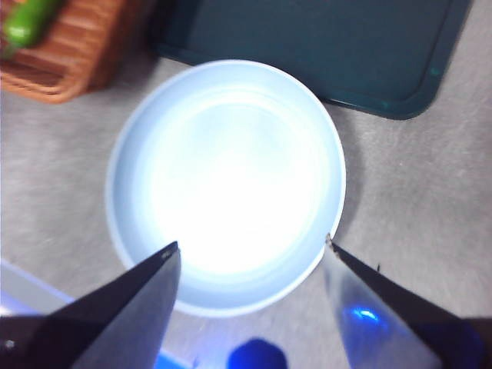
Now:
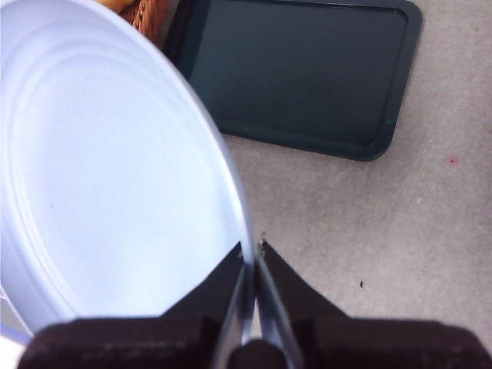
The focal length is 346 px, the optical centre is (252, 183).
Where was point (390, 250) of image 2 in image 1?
[418, 231]
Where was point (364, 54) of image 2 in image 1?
out of view
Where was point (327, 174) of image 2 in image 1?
[349, 133]
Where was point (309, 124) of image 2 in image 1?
[333, 71]
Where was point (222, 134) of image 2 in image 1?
hidden
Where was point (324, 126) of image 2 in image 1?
[352, 74]
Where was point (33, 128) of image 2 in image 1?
out of view
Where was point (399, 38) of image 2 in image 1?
out of view
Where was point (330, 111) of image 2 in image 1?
[362, 56]
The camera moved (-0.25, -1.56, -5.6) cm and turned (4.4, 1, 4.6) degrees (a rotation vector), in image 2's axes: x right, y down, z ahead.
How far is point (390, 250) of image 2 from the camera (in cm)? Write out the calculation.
Match in image 1: (418, 231)
Lens distortion: small
Corrected for the turn = (418, 231) rotated by (-4.4, -1, -4.6) degrees = (417, 245)
Shift in x = 417 - 390 = 27 px
Pixels from centre = 417 - 252 = 165 px
Depth = (focal length · move right - pixels from centre · move ahead) / shift = (346 · (-0.25) - 165 · (-5.6)) / 27 = (-86.5 - (-924)) / 27 = 837.5 / 27 = 31.0 cm
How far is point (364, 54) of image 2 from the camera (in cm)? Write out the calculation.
Match in image 1: out of view, so can't triangulate
Estimated depth ≈ 34.4 cm
